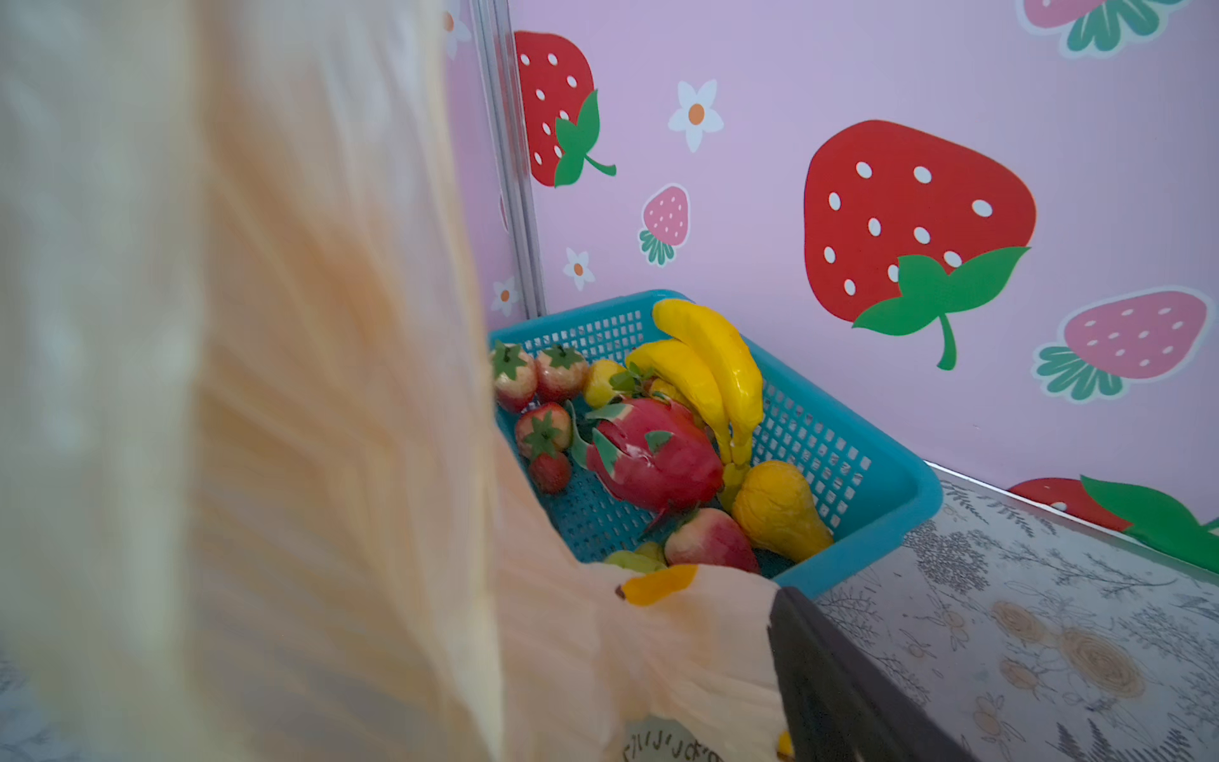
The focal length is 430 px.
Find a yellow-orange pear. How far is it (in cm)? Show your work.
Position in the image: (778, 512)
Edges: (744, 531), (813, 497)
Span in the image = √((813 − 744)² + (531 − 497)²) = 77 px
True span ≈ 5.8 cm
Distance = focal length × true span ÷ span in the image = 430 × 5.8 ÷ 77 = 32.4 cm
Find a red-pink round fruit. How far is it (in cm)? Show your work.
Position in the image: (708, 537)
Edges: (671, 535), (749, 542)
Span in the image = √((749 − 671)² + (542 − 535)²) = 78 px
True span ≈ 5.8 cm
Distance = focal length × true span ÷ span in the image = 430 × 5.8 ÷ 78 = 32.0 cm
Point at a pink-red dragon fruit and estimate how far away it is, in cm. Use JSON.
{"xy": [652, 462], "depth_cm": 33.6}
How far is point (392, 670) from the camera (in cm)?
7.7
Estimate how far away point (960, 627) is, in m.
0.303
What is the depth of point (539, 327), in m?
0.473
